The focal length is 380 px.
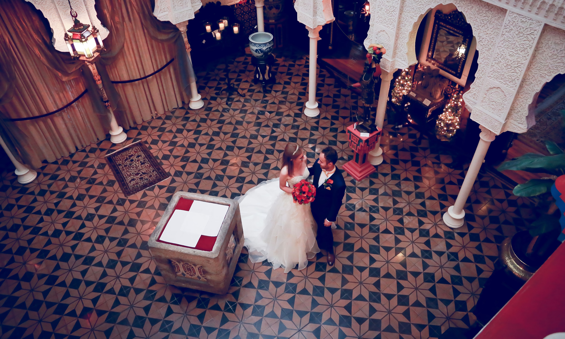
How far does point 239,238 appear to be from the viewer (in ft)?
15.7

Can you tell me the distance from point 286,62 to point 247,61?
887 millimetres

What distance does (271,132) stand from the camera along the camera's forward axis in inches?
267

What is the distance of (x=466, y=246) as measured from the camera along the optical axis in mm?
5016

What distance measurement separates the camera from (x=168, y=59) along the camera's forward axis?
6797 millimetres

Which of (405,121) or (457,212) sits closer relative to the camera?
(457,212)

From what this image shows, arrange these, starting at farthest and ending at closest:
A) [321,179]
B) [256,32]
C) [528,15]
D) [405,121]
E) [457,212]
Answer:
[256,32] → [405,121] → [457,212] → [321,179] → [528,15]

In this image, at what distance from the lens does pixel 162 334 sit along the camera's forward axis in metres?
4.29

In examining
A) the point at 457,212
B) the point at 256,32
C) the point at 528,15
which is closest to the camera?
the point at 528,15

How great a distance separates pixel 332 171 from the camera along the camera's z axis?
4227 millimetres

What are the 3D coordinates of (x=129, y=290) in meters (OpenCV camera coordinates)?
(-1.88, 1.49, 4.69)

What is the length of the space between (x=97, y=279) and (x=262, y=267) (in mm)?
2091

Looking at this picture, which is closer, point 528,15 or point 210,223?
point 528,15

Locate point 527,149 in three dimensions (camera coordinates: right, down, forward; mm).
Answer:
(4000, -330, 6223)

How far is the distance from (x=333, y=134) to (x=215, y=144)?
207cm

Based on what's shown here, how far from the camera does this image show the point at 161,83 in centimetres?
696

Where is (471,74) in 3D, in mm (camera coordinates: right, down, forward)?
(2797, -1413, 5648)

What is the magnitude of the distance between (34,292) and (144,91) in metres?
3.64

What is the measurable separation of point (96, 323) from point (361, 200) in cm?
377

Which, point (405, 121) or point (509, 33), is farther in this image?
point (405, 121)

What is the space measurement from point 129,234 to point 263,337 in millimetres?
2405

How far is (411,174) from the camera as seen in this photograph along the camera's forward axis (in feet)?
19.6

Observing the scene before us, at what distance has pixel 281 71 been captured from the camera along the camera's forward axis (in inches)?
321
